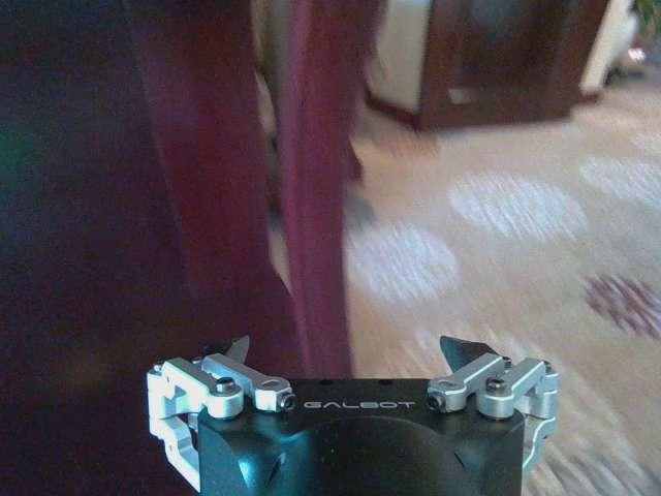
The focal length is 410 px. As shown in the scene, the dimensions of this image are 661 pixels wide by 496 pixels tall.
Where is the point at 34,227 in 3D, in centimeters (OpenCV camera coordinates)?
(-45.2, -3.5, 62.1)

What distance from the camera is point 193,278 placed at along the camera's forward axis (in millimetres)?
828

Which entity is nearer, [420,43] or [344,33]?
[344,33]

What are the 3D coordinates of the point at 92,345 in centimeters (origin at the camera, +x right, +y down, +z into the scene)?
(-42.8, 17.5, 73.5)

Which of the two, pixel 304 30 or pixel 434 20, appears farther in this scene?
pixel 434 20

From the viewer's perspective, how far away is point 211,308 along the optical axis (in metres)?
0.831

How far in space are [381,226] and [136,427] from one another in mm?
840

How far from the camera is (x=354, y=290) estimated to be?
3.224 ft

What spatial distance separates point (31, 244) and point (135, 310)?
0.225 metres

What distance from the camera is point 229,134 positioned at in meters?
0.718

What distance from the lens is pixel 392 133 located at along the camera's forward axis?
1899mm

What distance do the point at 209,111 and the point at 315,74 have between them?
1.353ft

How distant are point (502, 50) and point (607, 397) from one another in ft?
5.138

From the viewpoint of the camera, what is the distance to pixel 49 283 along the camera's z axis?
2.207ft

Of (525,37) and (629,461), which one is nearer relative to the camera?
(629,461)

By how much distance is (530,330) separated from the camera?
0.889m

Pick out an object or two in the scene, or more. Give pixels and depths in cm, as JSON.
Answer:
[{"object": "dark red table leg", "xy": [315, 187], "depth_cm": 41.8}]

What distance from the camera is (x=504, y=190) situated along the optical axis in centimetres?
143.4
